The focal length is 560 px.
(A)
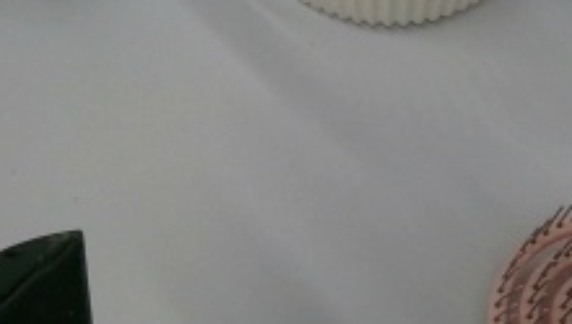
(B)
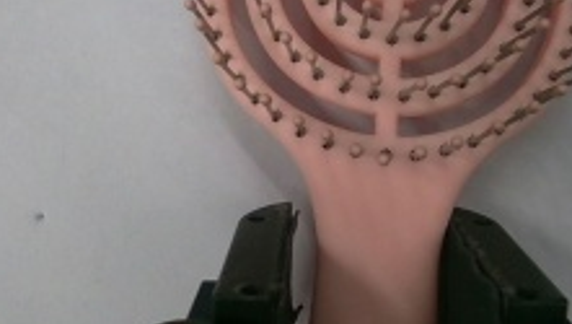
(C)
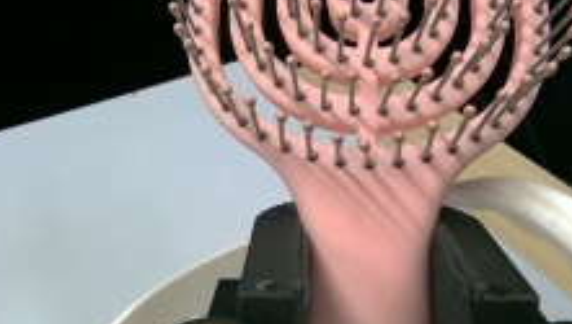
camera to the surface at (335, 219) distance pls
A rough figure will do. I'd say 3 inches.
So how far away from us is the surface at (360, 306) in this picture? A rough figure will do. Around 3 inches.
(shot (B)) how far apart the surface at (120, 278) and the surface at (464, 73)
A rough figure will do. roughly 3 inches
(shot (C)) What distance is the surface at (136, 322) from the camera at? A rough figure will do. Its depth is about 7 inches.
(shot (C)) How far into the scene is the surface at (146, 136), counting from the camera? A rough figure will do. It's roughly 16 inches from the lens.
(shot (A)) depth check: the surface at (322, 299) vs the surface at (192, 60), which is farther Farther: the surface at (192, 60)
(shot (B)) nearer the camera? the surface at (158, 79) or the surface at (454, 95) The surface at (454, 95) is in front.
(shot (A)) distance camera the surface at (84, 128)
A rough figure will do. The surface at (84, 128) sits about 10 inches away.
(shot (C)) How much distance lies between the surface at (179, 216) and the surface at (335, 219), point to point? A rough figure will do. approx 11 inches
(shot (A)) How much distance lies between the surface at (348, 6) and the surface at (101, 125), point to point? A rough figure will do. They're about 5 inches apart.
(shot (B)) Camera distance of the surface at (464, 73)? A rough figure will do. It's roughly 3 inches from the lens.
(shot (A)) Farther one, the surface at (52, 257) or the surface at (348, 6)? Probably the surface at (348, 6).
